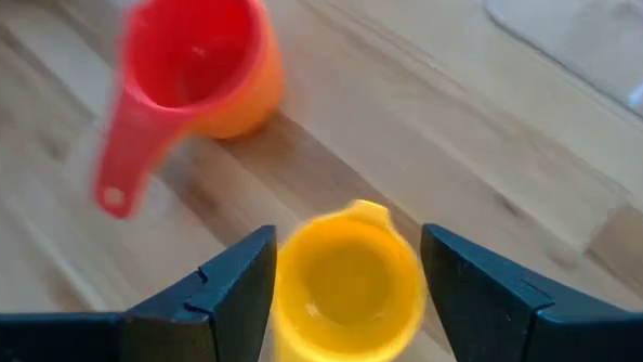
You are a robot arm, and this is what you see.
1. I'm trying to tell which is farther from the camera, point (102, 216) or the small yellow plastic scoop cup at (344, 288).
Point (102, 216).
2. I want to know how far point (81, 272) is from the camera. (in m)
0.229 m.
3. How far does point (303, 41) lie from the point of view of this shot (m)?
0.238 m.
4. Work out whether point (112, 160) or point (145, 259) is the more distant one.
Point (145, 259).
